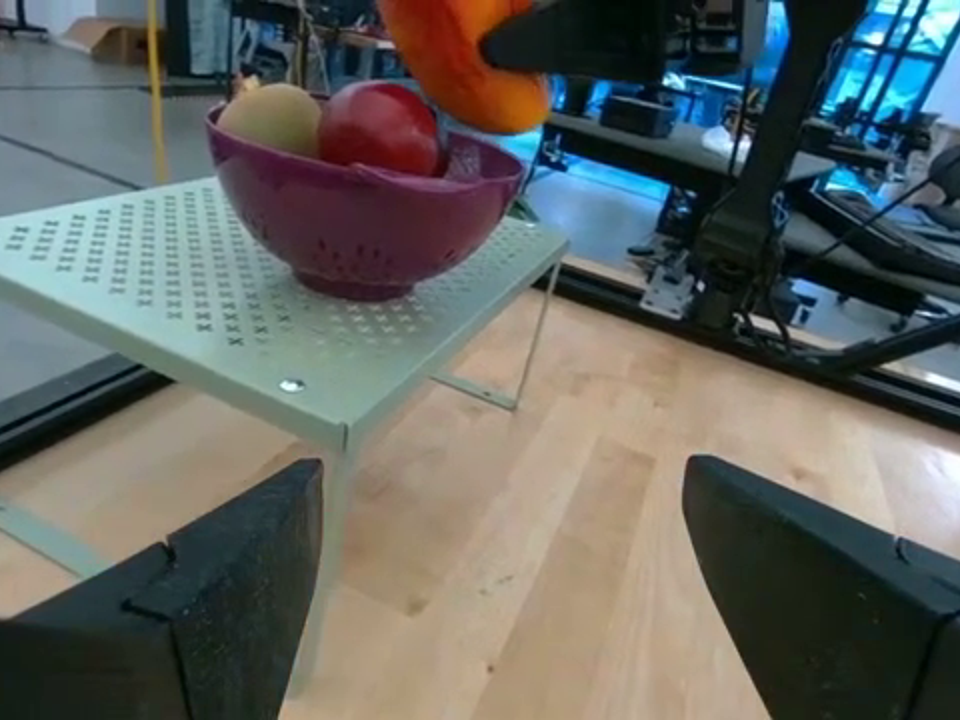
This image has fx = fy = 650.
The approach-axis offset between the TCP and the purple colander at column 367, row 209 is 6 in.
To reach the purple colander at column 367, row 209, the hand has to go left.
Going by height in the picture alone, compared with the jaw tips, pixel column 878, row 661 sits lower.
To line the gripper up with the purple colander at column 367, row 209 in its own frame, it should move 2 in to the left and 1 in up.
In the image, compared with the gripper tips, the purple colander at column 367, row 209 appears higher.
